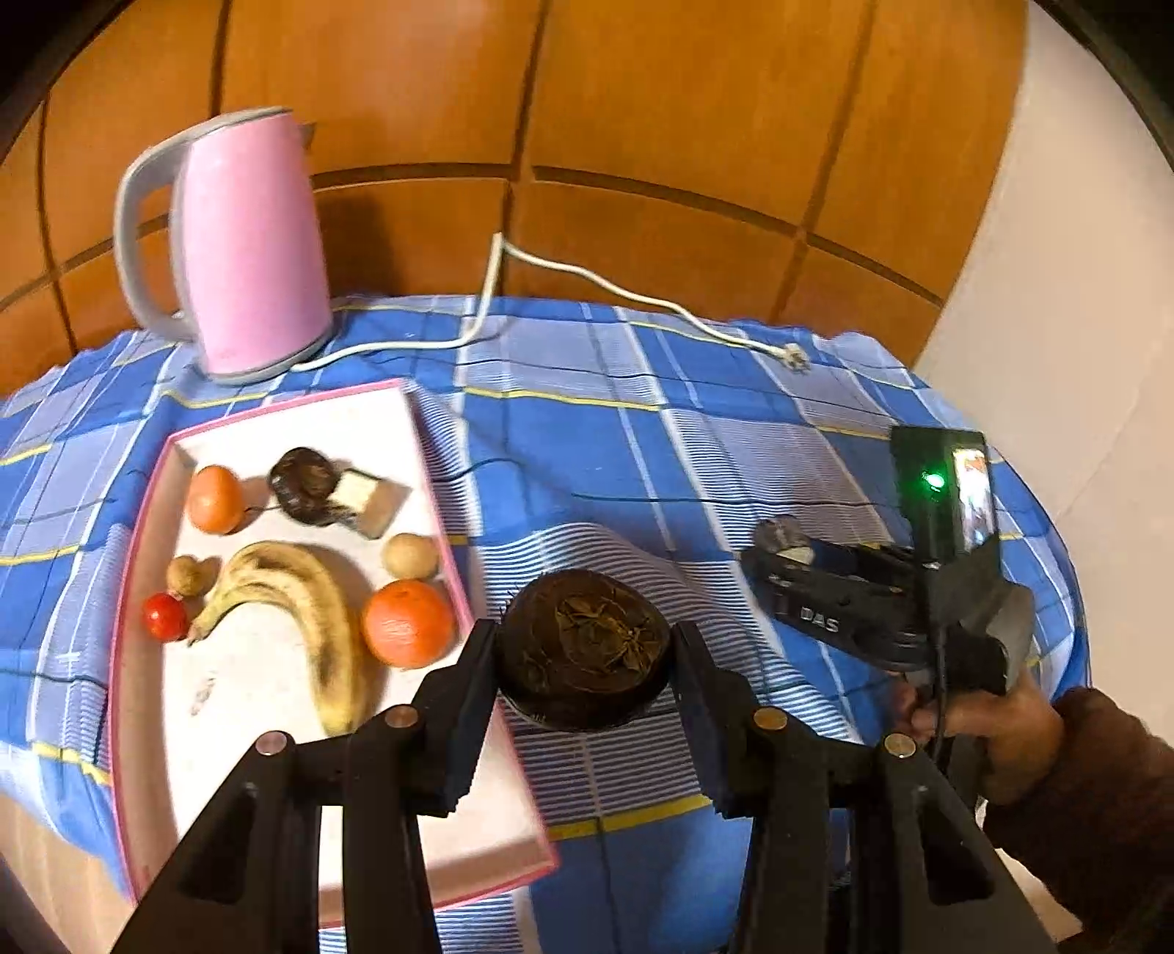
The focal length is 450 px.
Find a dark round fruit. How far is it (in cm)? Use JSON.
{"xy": [580, 647], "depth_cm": 10.3}
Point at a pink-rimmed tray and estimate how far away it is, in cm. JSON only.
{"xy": [226, 671], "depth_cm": 15.8}
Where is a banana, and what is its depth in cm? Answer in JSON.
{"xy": [279, 574], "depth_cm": 17.4}
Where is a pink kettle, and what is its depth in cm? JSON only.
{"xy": [246, 243], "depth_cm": 22.8}
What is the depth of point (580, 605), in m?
0.109
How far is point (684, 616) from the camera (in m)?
0.206
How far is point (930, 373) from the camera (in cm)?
65.3
